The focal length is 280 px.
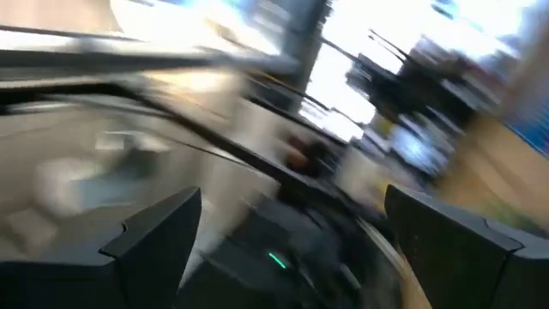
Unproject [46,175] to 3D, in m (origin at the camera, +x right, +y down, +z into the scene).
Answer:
(-0.689, 0.067, 0.840)

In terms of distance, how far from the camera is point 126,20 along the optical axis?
1.06 meters

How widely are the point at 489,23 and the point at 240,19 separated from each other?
136.8 centimetres

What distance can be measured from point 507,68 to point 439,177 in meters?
0.26

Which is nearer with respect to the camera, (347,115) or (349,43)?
(349,43)

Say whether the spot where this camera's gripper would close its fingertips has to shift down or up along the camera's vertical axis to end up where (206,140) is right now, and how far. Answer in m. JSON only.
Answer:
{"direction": "up", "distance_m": 0.065}

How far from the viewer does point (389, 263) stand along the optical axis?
696mm

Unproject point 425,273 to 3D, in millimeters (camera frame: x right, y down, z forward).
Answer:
(47, 37, 85)

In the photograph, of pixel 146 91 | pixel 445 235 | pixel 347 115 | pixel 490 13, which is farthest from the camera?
pixel 347 115

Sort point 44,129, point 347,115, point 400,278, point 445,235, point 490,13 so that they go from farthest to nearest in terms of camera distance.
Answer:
1. point 347,115
2. point 44,129
3. point 490,13
4. point 400,278
5. point 445,235

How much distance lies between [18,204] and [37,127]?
0.729 ft

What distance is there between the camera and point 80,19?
2.951 feet

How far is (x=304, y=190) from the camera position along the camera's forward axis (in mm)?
832

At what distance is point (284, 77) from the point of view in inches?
84.25

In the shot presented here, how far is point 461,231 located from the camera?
71 millimetres

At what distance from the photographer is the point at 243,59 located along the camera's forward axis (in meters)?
1.60

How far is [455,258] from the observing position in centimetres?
7.3

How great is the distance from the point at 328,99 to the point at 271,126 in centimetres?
47.5

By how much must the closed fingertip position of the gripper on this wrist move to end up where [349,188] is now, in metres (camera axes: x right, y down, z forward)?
(0.170, 0.065, 0.555)

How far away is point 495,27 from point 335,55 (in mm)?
1423

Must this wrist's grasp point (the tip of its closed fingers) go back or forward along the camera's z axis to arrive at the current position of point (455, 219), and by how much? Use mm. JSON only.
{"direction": "back", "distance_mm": 34}

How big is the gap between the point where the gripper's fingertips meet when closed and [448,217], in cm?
5.0

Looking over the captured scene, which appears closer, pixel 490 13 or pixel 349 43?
pixel 490 13

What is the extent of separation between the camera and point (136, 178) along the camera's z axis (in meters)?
0.98

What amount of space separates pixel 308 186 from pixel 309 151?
3.954ft

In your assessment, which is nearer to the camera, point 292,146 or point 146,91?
point 146,91

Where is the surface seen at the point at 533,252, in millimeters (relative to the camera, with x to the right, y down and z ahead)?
(55, 21, 59)
